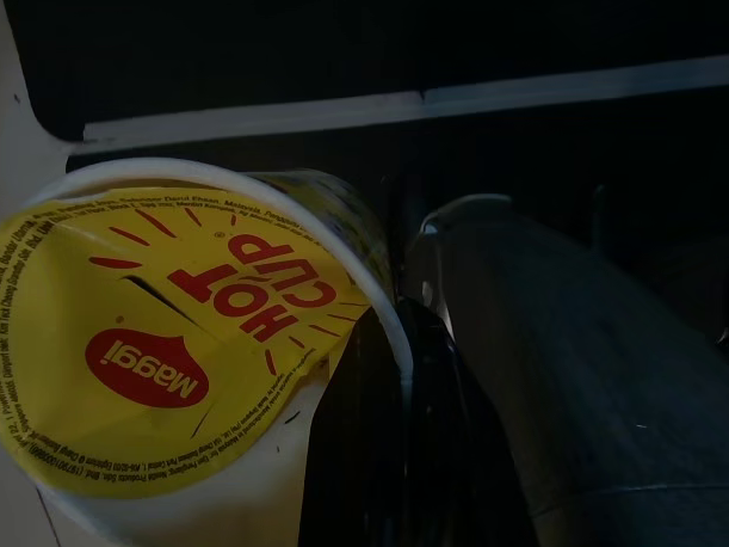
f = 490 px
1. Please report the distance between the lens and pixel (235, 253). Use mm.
I'd estimate 110 mm.
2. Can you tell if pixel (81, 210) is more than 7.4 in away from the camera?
no
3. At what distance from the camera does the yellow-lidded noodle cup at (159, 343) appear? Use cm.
Around 11.5 cm.
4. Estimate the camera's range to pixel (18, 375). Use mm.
Close to 90 mm.
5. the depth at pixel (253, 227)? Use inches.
3.8 in, roughly.
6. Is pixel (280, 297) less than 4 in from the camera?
no
